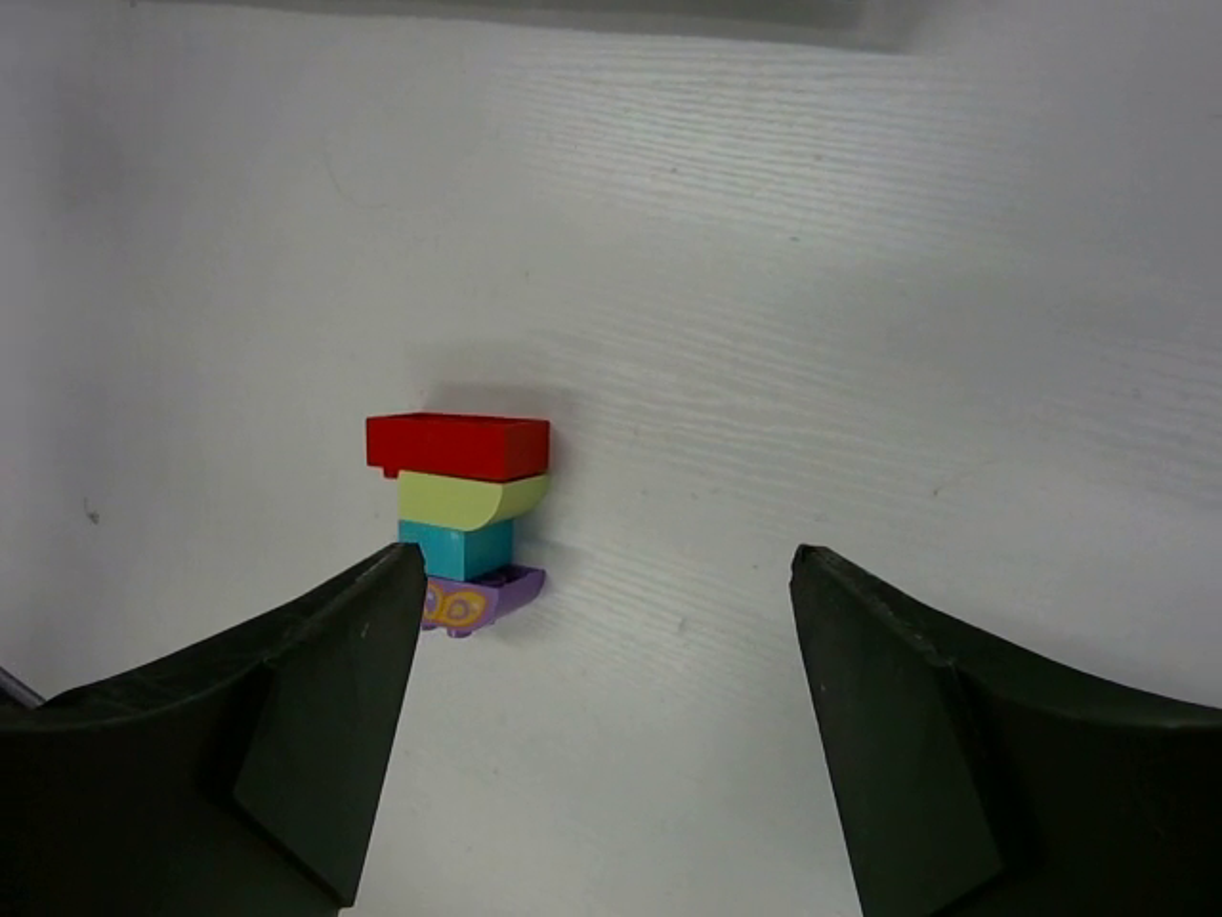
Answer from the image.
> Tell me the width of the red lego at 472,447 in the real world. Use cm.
2.2
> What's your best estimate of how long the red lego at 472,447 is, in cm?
6.9
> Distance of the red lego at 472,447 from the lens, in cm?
26.7
